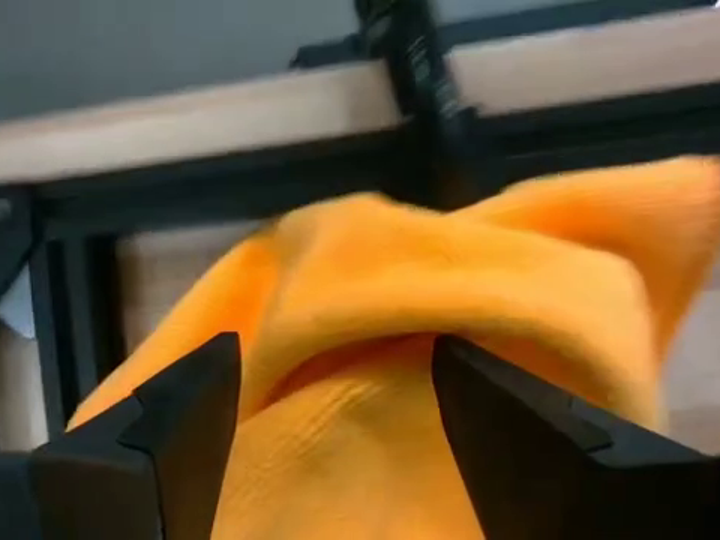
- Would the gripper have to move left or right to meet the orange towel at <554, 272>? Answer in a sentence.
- The side of the gripper that the orange towel at <554, 272> is on is the right.
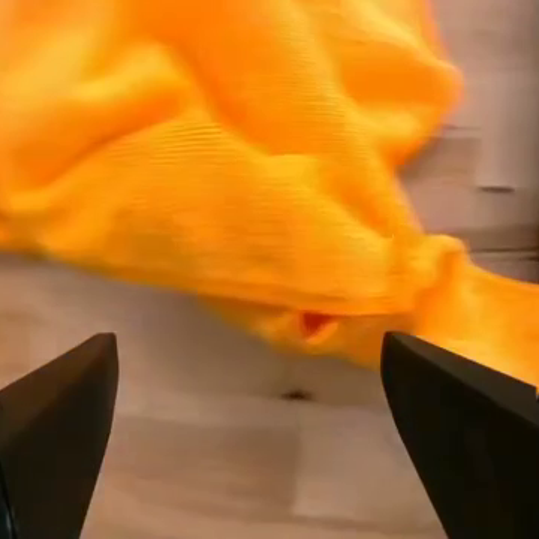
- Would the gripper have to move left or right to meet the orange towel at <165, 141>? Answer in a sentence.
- The side of the gripper that the orange towel at <165, 141> is on is the left.
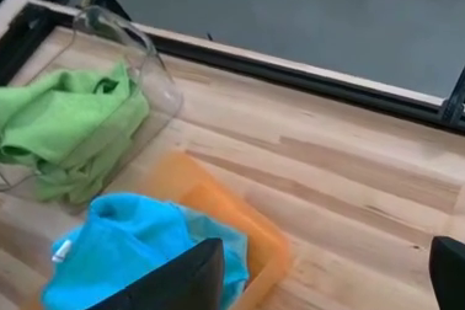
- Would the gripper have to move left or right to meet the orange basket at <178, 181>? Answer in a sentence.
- The side of the gripper that the orange basket at <178, 181> is on is the left.
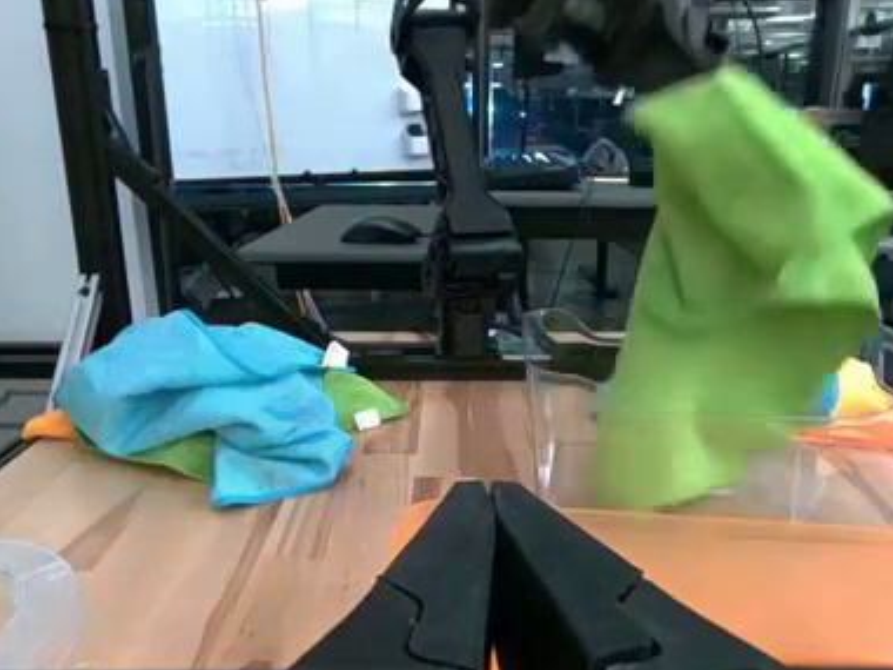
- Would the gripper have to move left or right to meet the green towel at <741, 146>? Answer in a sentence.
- The side of the gripper that the green towel at <741, 146> is on is the right.
